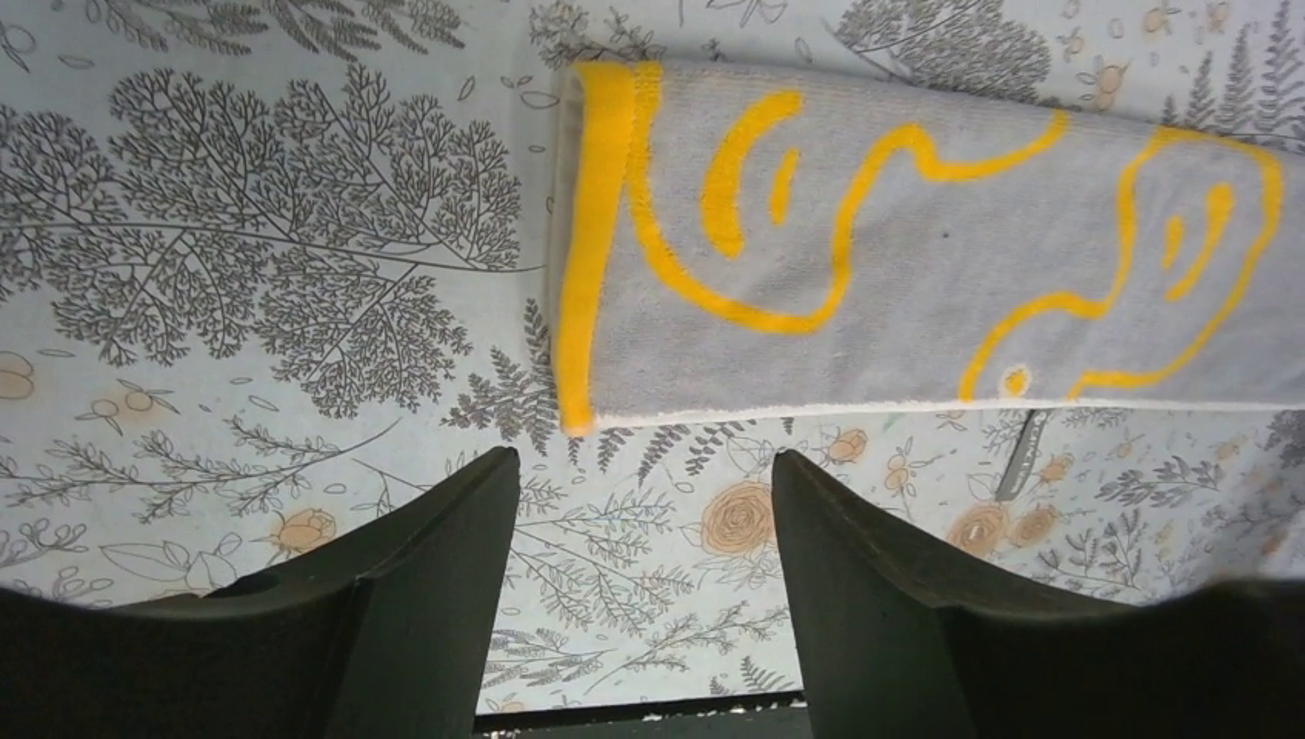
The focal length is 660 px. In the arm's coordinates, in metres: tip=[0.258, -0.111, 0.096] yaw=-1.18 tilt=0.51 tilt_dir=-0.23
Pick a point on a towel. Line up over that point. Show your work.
Towel: at (845, 245)
Going straight down, the gripper lands at: (574, 337)
Offset right in the image ≈ 0.102 m
Offset up in the image ≈ 0.021 m
Image right, in the arm's axes = (cos(yaw), sin(yaw)) = (cos(-1.18), sin(-1.18)) = (0.381, -0.925)
Image up, in the arm's axes = (-sin(yaw), cos(yaw)) = (0.925, 0.381)
Move = offset right * image right + offset up * image up = 0.102 * (0.381, -0.925) + 0.021 * (0.925, 0.381) = (0.058, -0.086) m
Goal = tip + move = (0.258, -0.111) + (0.058, -0.086) = (0.316, -0.197) m
Distance to move = sqrt(0.058^2 + (-0.086)^2) = 0.104 m
Lined up before the move (within 0.02 m)? 0.104 >= 0.02, so no
